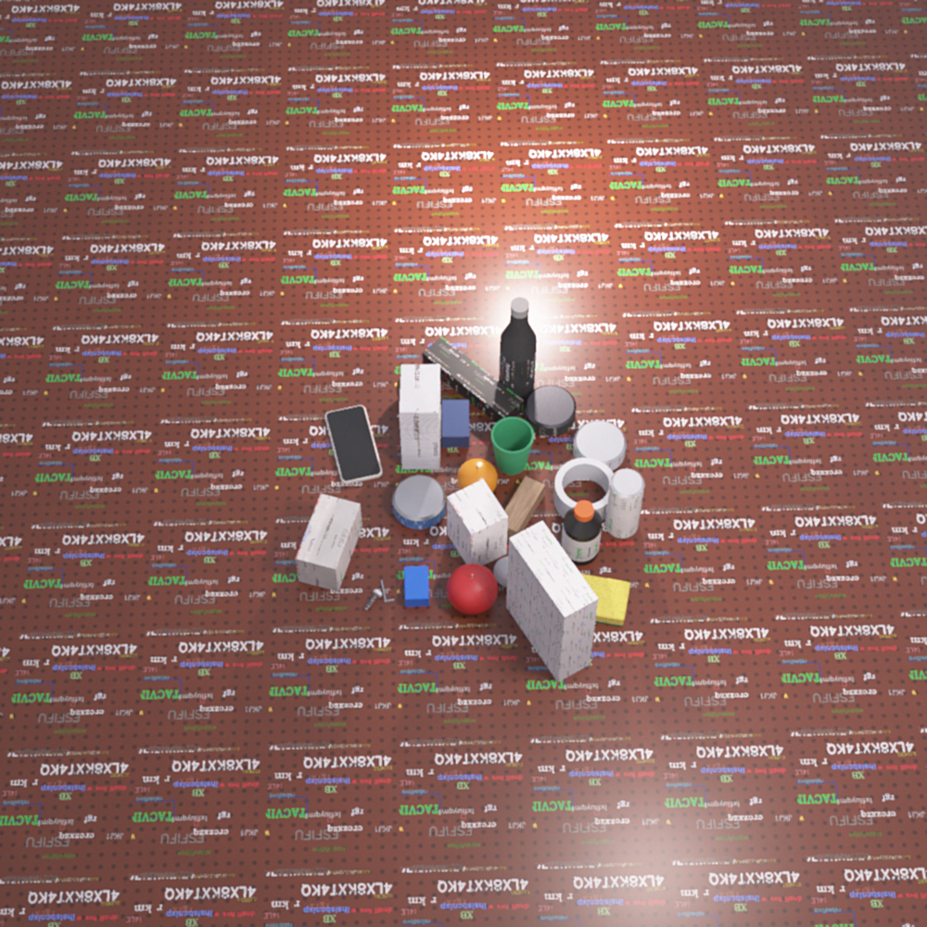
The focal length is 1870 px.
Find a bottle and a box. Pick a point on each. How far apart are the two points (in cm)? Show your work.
Bottle: at (581, 533), depth ≈ 287.4 cm
Box: at (455, 424), depth ≈ 305.2 cm
Difference across the image ≈ 25.9 cm
Depth difference = 305.2 - 287.4 = 17.8 cm
Total distance = √(difference across the image² + depth difference²) = √(25.9² + 17.8²) = 31.4 cm
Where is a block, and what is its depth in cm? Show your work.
Location: (416, 586)
Opposite edges: (415, 567), (417, 606)
Apparent size = √((417 - 415)² + (606 - 567)²) = 39 px
Actual size ≈ 6.2 cm
Distance = focal length × actual size / apparent size = 1870 × 6.2 / 39 = 297.3 cm
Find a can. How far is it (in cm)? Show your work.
Location: (601, 443)
Opposite edges: (575, 434), (625, 451)
Apparent size = √((625 - 575)² + (451 - 434)²) = 53 px
Actual size ≈ 8.6 cm
Distance = focal length × actual size / apparent size = 1870 × 8.6 / 53 = 303.4 cm
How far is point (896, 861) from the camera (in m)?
2.700
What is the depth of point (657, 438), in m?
3.077
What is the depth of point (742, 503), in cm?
301.3
